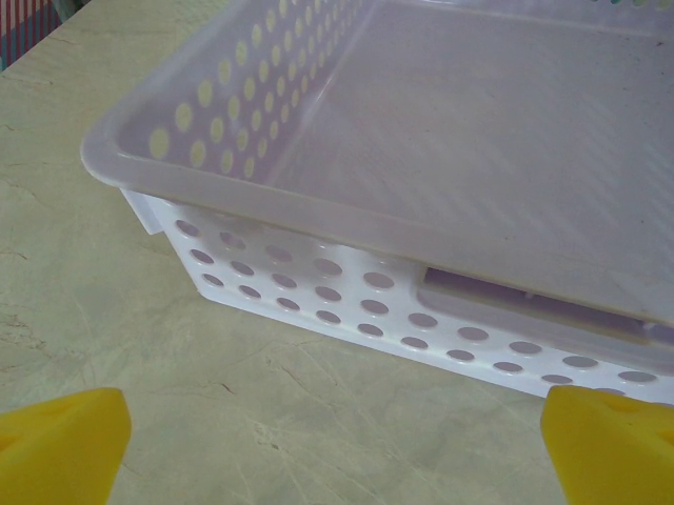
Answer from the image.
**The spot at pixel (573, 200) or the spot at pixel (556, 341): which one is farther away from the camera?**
The spot at pixel (573, 200)

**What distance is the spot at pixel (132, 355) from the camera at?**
157 mm

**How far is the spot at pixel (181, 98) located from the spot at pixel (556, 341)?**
130 mm

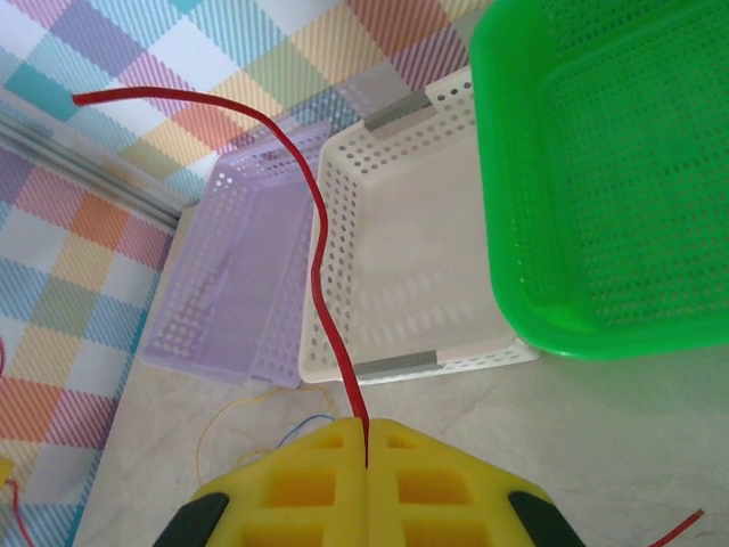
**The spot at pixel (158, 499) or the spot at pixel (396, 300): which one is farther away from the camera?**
The spot at pixel (158, 499)

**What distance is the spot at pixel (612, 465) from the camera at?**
312 mm

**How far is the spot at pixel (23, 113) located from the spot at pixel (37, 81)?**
100 mm

